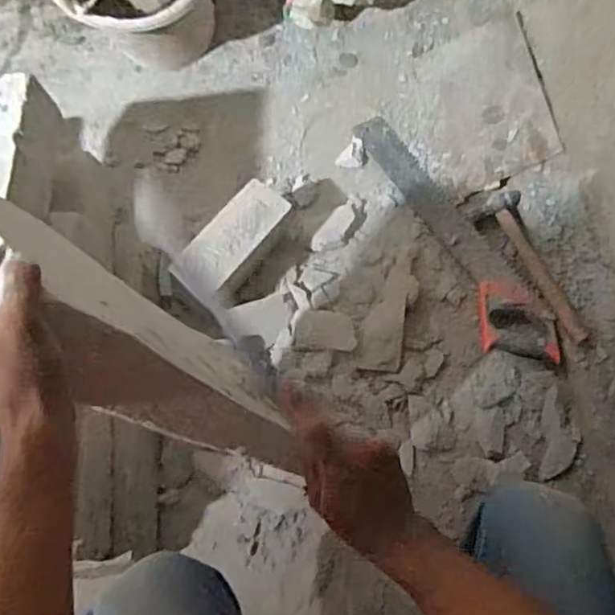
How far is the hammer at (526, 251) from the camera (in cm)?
101.2
